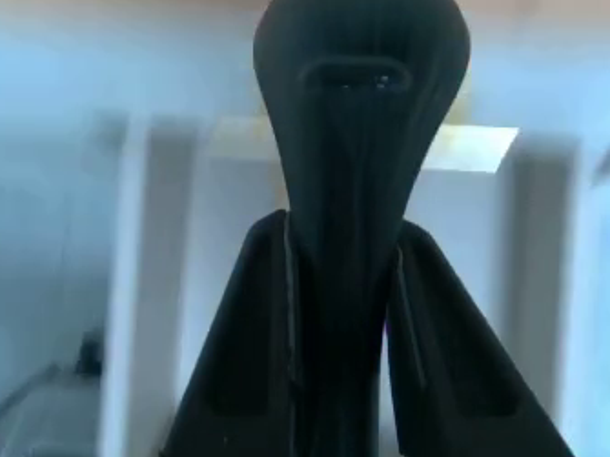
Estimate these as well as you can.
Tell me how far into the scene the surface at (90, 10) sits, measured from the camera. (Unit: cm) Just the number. 20
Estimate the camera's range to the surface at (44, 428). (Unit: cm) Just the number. 67
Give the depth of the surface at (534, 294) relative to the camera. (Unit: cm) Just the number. 51
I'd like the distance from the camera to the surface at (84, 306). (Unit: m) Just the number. 1.02
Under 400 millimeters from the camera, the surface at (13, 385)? no
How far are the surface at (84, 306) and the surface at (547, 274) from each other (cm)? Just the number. 80
